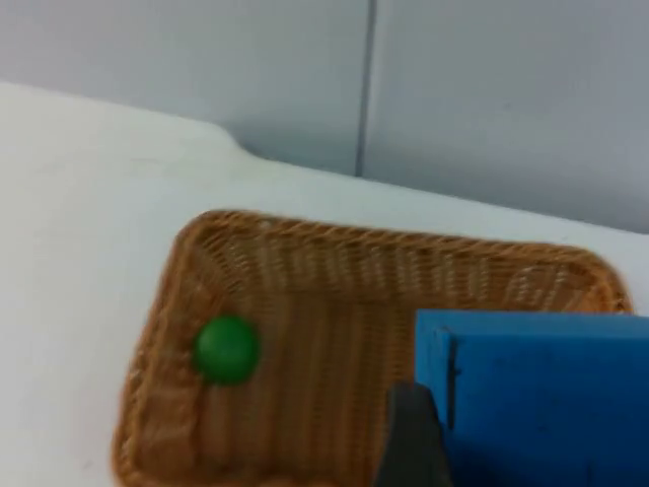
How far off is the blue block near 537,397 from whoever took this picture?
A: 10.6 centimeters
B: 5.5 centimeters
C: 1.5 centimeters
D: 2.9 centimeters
A: 10.6 centimeters
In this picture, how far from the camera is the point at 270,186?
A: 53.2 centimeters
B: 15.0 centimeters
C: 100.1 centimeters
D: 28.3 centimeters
A: 53.2 centimeters
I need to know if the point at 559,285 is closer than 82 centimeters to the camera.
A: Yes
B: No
A: Yes
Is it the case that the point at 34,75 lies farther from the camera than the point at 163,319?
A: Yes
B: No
A: Yes
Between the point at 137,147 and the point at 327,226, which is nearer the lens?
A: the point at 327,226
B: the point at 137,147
A: the point at 327,226
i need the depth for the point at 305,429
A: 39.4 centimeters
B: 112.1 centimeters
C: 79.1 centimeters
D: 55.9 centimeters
A: 39.4 centimeters
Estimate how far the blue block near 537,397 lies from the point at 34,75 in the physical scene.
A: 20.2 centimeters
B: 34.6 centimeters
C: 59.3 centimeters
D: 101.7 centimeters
C: 59.3 centimeters
